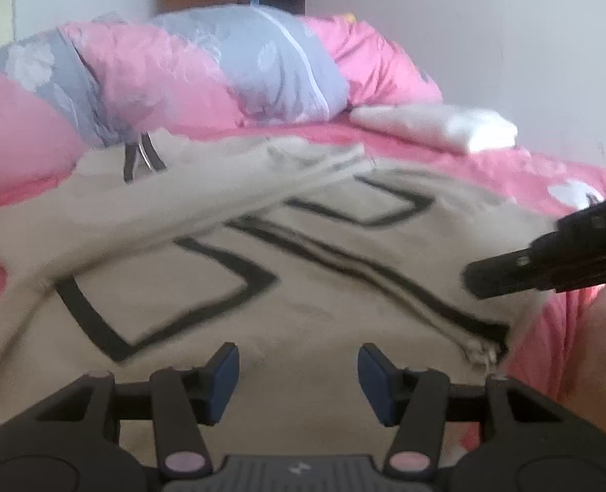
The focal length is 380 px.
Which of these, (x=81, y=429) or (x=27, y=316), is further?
(x=27, y=316)

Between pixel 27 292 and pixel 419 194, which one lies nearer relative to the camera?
pixel 27 292

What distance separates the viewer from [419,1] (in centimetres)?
146.8

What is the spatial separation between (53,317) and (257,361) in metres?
0.15

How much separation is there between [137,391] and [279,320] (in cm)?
13.2

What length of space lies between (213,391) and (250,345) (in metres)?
0.10

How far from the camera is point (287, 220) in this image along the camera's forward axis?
340 mm

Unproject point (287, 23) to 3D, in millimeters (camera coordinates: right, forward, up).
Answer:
(-29, 671, 443)

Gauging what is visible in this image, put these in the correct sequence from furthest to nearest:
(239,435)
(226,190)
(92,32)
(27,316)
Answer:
(92,32) > (226,190) > (27,316) > (239,435)

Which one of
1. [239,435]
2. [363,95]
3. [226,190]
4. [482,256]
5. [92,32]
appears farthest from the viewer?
[363,95]

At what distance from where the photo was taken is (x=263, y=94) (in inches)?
27.45

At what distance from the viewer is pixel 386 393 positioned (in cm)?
9.9

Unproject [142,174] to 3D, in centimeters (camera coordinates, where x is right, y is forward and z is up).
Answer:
(-21.5, 47.8, 9.7)

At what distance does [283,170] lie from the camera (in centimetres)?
45.5

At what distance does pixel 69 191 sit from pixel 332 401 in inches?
16.75

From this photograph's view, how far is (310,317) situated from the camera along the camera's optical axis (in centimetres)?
21.7

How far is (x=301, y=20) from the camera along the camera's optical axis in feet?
2.35

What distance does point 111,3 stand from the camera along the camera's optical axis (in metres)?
1.94

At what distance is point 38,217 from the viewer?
1.113 ft

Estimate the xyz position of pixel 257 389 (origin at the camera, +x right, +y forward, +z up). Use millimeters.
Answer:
(-21, 168, -67)

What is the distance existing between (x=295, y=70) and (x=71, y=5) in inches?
86.47

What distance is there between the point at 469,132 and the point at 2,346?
28.48 inches

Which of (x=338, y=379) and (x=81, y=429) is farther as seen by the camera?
(x=338, y=379)
